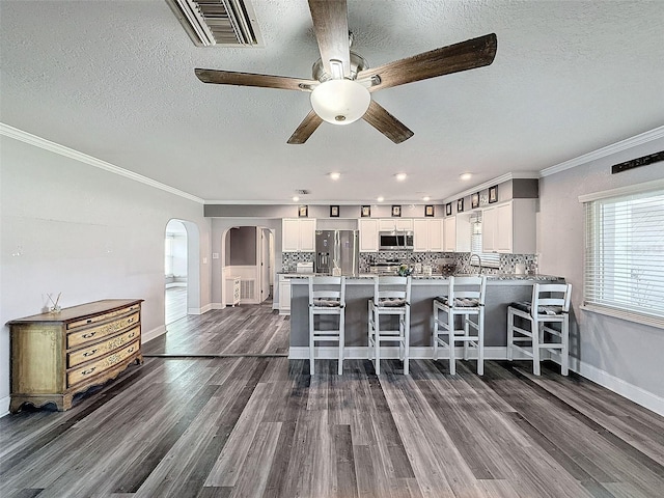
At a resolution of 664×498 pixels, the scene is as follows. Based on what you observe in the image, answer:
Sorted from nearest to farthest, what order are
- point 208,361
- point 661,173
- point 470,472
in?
point 470,472 < point 661,173 < point 208,361

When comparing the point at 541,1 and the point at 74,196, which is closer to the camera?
the point at 541,1

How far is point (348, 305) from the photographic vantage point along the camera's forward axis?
167 inches

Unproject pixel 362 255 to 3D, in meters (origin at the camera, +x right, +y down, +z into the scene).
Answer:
(0.67, 0.15, 7.03)

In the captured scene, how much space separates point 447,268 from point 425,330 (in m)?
3.01

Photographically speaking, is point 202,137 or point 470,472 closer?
point 470,472

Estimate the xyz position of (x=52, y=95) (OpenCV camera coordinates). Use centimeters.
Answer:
(-187, -102, 214)

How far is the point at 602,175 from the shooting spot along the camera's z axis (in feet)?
11.1

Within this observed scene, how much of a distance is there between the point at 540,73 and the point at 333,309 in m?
2.80

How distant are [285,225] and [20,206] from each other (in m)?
4.52

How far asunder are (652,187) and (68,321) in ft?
17.4

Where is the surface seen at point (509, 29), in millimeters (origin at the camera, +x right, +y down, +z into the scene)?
(830, -1023, 1498)

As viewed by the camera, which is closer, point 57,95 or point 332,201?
point 57,95

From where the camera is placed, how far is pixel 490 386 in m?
3.35

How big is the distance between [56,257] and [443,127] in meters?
3.90

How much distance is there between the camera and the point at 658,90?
6.84ft

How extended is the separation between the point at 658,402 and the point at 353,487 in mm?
2859

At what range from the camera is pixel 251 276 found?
8.35 m

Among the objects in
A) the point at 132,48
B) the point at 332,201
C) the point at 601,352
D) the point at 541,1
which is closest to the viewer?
the point at 541,1

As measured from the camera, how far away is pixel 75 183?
11.5 ft

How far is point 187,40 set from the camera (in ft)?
5.20

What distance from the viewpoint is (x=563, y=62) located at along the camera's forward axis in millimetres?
1750

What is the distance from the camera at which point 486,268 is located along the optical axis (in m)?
5.56
